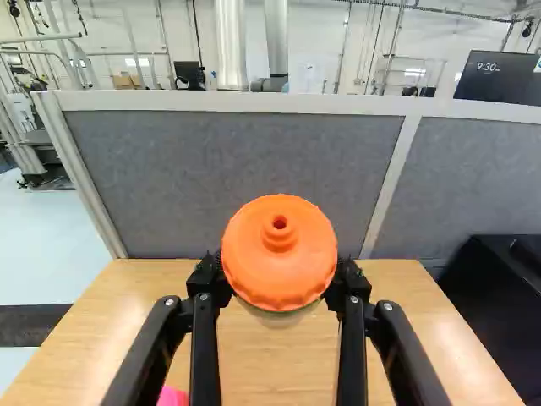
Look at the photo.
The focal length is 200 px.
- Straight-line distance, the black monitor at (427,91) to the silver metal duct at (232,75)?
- Just about 637.7 cm.
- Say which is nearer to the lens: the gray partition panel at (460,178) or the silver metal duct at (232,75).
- The gray partition panel, I think.
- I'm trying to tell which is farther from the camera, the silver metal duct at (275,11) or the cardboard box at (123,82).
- The farther one is the cardboard box.
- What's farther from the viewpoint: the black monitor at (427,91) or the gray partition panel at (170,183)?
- I'd go with the black monitor.
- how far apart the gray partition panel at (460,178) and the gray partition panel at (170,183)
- Straight line: 84.9 cm.
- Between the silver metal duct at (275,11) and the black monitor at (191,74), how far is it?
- approx 486.3 cm
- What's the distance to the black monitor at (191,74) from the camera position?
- I'd estimate 477.5 cm.
